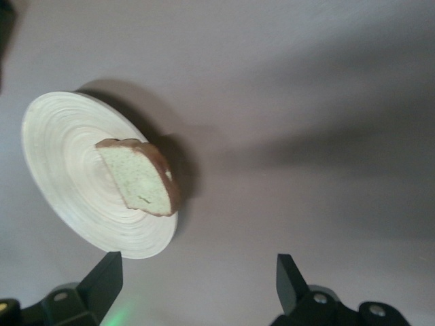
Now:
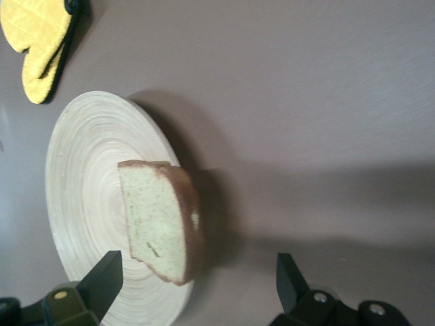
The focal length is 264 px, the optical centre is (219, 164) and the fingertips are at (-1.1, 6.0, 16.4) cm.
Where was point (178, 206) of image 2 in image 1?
[155, 170]
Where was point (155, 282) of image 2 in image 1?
[151, 219]
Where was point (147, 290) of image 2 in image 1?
[146, 226]
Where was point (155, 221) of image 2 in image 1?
[141, 181]
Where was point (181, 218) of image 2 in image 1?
[160, 176]
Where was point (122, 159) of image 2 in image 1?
[96, 139]
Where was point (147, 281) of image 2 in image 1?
[144, 220]
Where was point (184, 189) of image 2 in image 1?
[156, 158]
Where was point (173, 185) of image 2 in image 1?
[148, 157]
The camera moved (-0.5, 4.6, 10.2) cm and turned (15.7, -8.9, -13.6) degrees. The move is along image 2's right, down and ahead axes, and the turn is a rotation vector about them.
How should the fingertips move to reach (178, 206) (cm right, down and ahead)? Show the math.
Match in image 1: (155, 170)
Lens distortion: small
Corrected for the turn = (155, 170) rotated by (-15.7, 8.9, 13.6) degrees = (187, 232)
Disparity in y = 232 - 206 = 26 px
Pixels from centre = 232 - 164 = 68 px
Depth = (focal length * move down - pixels from centre * move ahead) / disparity = (264 * 4.6 - 68 * 10.2) / 26 = (1214.4 - 693.6) / 26 = 520.8 / 26 = 20.0 cm
Right of the camera = (x - centre x) * depth / focal length = (178 - 219) * 20.0 / 264 = -3.1 cm
Down from the camera = (y - centre y) * depth / focal length = (206 - 164) * 20.0 / 264 = 3.2 cm
Offset = (right, down, depth) - fingertips = (-3.1, 3.2, 20.0) - (-1.1, 6.0, 16.4) = (-2.0, -2.8, 3.6) cm
If I closed now, would that point be between the fingertips? no
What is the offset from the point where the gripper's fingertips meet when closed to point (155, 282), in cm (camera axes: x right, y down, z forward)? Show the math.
Match in image 1: (151, 219)
Lens distortion: small, but the point shifts too little to triangulate reliably
Depth ≈ 30.4 cm
Right of the camera = (x - centre x) * depth / focal length = (155 - 219) * 30.4 / 264 = -7.4 cm
Down from the camera = (y - centre y) * depth / focal length = (282 - 164) * 30.4 / 264 = 13.6 cm
Offset = (right, down, depth) - fingertips = (-7.4, 13.6, 30.4) - (-1.1, 6.0, 16.4) = (-6.3, 7.6, 14.0) cm
If I closed now, would that point be between the fingertips? no
